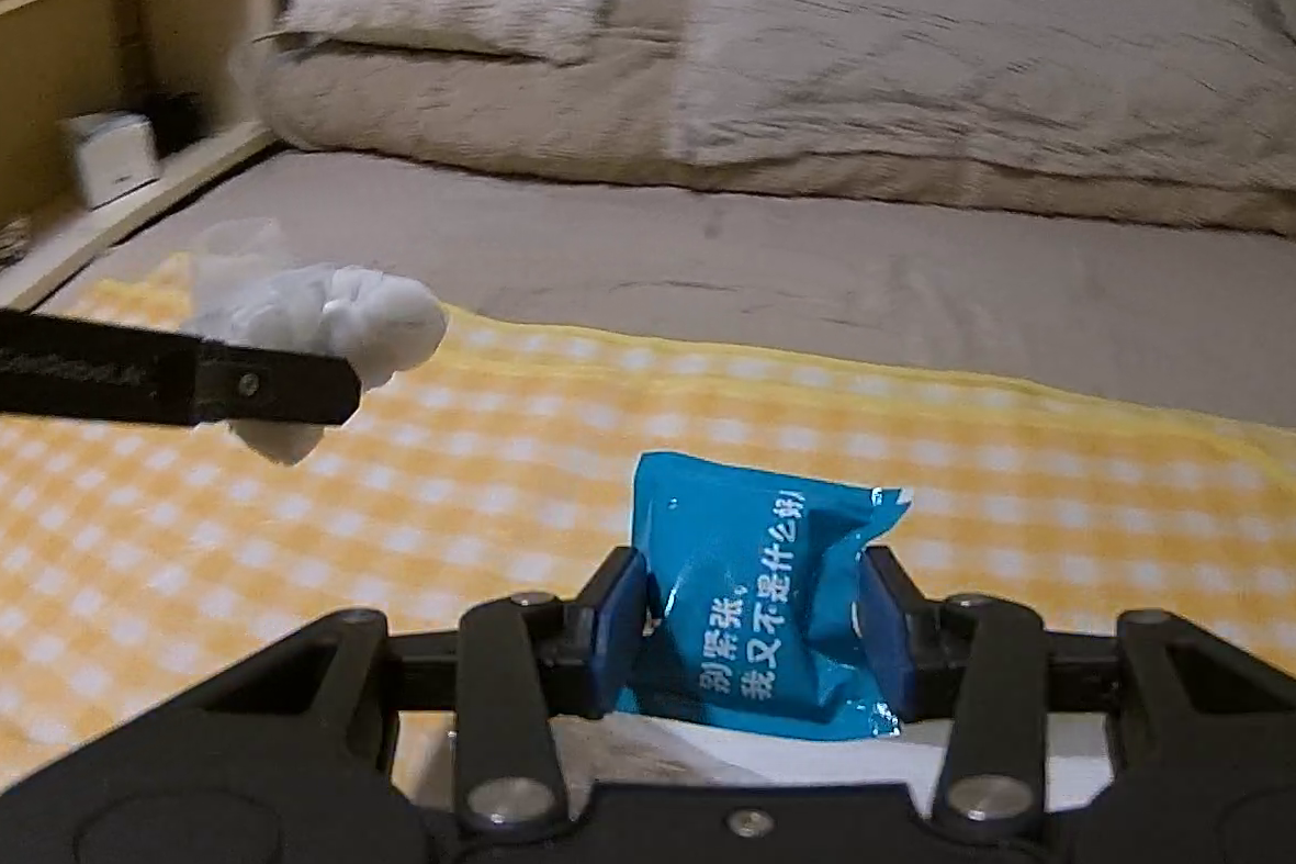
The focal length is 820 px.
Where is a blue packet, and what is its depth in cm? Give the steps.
Position in the image: (757, 595)
Edges: (754, 732), (776, 473)
Apparent size = √((776 - 754)² + (732 - 473)²) = 260 px
Real size ≈ 4.4 cm
Depth = focal length · real size / apparent size = 820 · 4.4 / 260 = 13.9 cm
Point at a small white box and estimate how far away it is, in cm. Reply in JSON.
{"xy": [112, 156], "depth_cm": 66.6}
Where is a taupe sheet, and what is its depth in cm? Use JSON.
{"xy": [1125, 348], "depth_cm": 56.0}
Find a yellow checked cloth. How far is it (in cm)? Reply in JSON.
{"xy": [960, 447], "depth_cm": 46.7}
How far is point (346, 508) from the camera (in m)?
0.42
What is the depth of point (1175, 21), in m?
0.76
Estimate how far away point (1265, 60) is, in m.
0.73
